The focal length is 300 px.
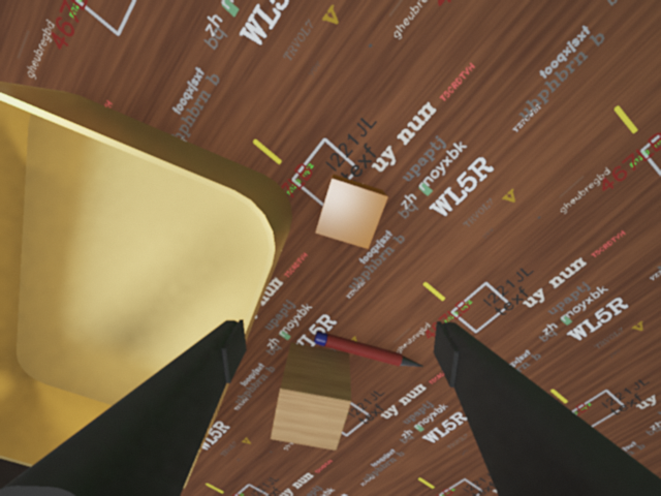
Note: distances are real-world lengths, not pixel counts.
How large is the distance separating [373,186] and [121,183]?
0.553 feet

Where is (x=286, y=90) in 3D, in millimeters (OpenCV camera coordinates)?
(-26, -95, 181)

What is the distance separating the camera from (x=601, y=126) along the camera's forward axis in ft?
0.60

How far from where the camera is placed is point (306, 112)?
0.606 ft

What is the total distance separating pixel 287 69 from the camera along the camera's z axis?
177mm

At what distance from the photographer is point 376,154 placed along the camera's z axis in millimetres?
192

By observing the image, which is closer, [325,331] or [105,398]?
[325,331]

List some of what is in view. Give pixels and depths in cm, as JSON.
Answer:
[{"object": "block", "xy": [351, 211], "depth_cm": 18.2}, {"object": "pen", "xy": [363, 349], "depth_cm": 23.6}, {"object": "cube", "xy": [313, 397], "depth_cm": 20.2}, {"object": "bin", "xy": [114, 258], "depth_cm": 22.1}]

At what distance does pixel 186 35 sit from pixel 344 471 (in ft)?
1.25

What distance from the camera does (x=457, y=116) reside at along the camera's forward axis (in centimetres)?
18.3

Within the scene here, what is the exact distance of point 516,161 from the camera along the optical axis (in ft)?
0.63

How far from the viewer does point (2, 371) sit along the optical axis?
0.25 meters

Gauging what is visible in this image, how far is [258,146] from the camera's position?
0.19 m

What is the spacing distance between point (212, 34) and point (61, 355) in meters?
0.28

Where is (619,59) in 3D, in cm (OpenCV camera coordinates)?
(16.4, -10.7, 17.0)

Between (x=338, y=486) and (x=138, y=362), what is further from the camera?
(x=338, y=486)

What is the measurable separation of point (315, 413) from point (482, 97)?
0.23 m
